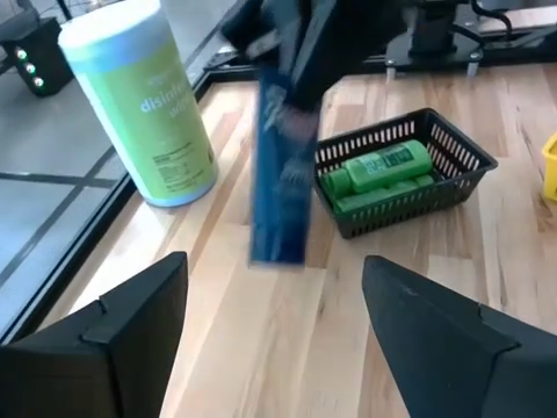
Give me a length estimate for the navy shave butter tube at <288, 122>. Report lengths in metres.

About 0.091 m

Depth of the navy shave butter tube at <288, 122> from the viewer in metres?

About 0.193 m

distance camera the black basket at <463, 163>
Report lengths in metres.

About 0.365 m

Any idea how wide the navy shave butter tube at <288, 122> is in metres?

About 0.032 m

